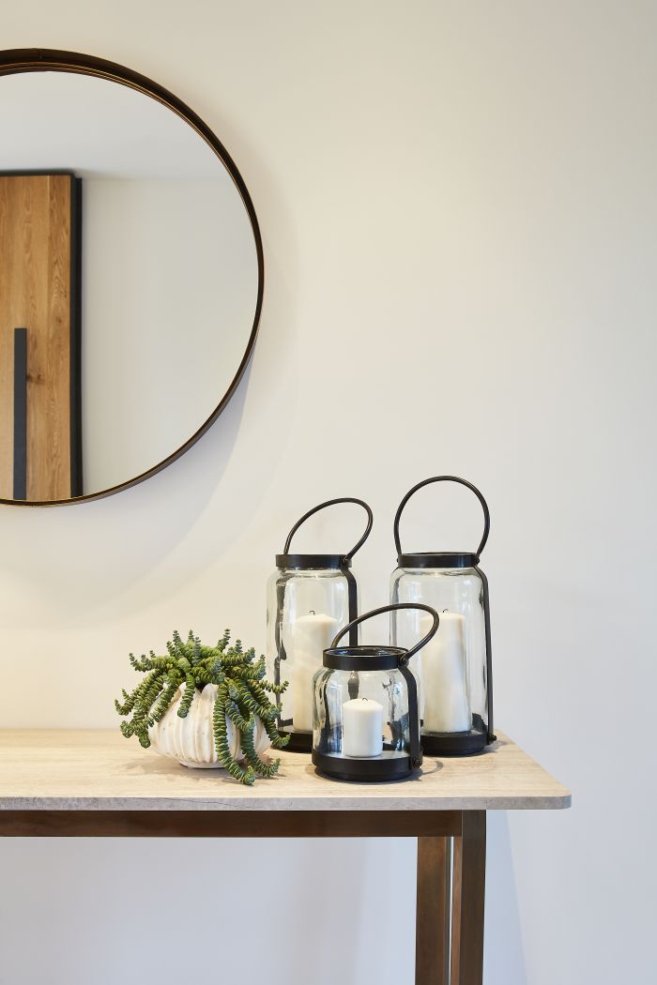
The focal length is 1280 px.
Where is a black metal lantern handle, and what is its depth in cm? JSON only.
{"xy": [390, 610], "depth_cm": 177.9}
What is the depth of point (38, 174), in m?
2.147
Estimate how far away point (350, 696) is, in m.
1.755
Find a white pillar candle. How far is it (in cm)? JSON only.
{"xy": [445, 675], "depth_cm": 187.2}
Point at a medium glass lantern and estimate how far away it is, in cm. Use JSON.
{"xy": [455, 637], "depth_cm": 188.1}
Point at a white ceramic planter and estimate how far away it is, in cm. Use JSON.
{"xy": [199, 733], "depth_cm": 175.1}
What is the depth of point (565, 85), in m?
2.198
